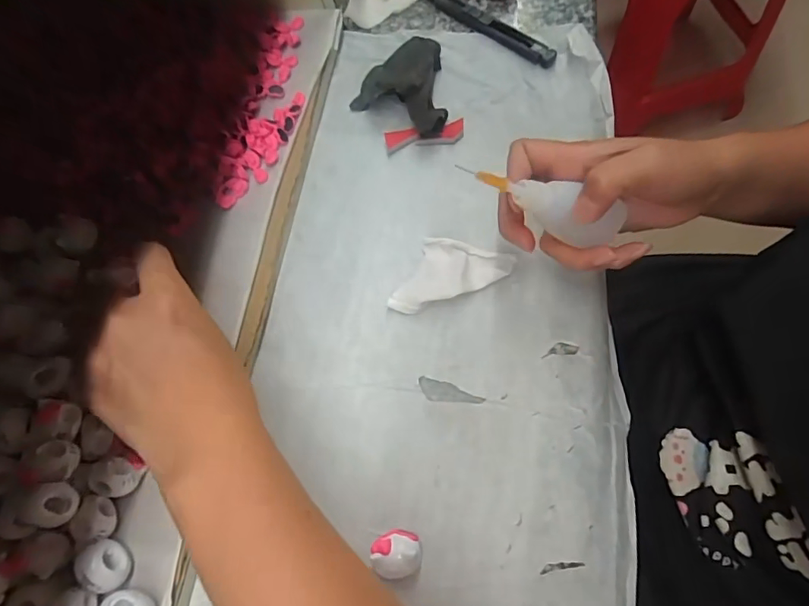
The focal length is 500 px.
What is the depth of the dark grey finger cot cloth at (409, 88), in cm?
36.9
